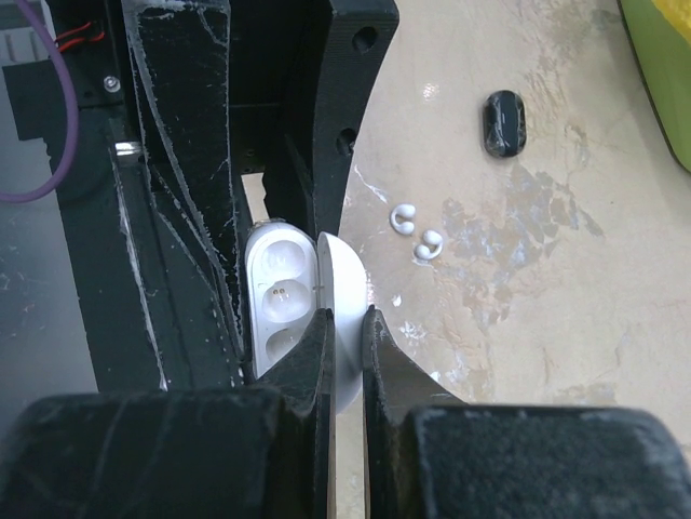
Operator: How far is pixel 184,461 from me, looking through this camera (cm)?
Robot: approx. 3.1 centimetres
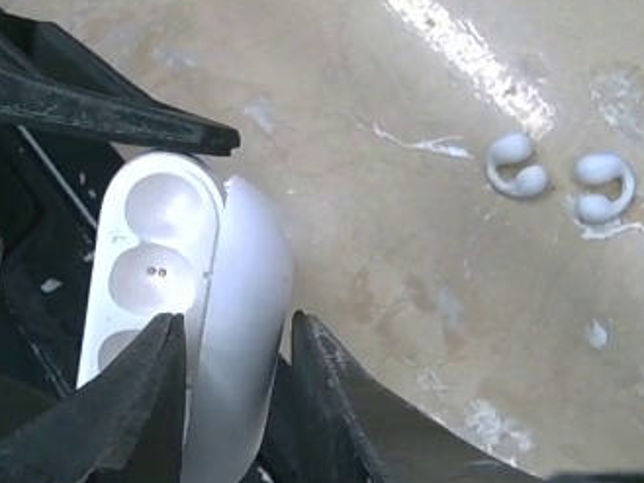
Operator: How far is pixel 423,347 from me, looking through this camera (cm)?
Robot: approx. 34.1 centimetres
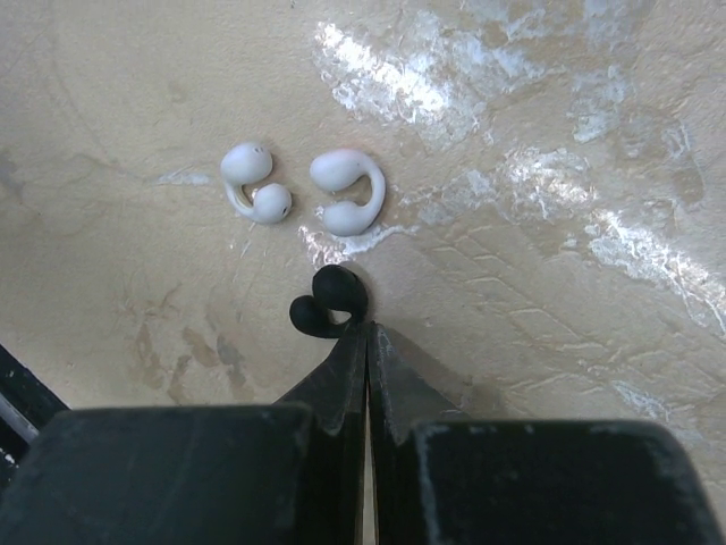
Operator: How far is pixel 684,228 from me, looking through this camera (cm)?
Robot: approx. 12.4 centimetres
